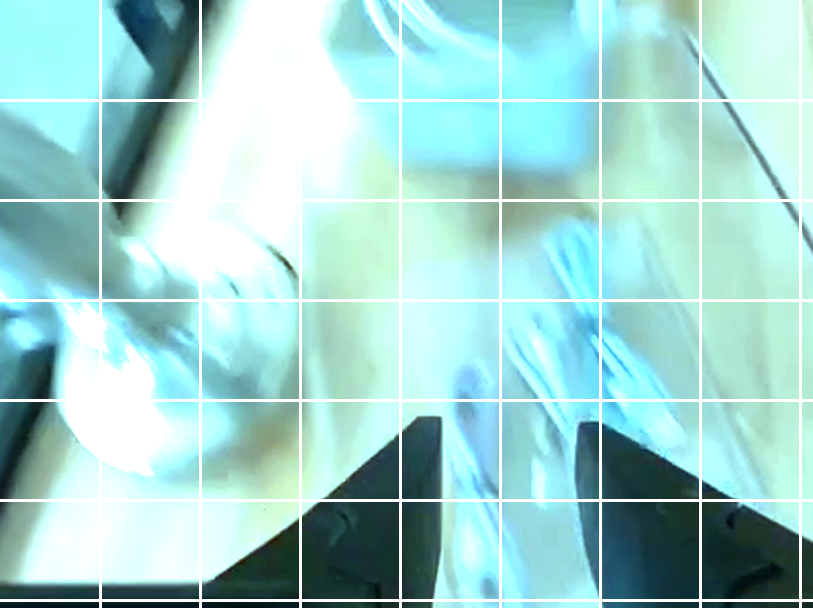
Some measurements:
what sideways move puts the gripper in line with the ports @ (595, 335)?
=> right by 5.4 centimeters
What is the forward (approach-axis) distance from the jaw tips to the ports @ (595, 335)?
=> about 17.8 centimeters
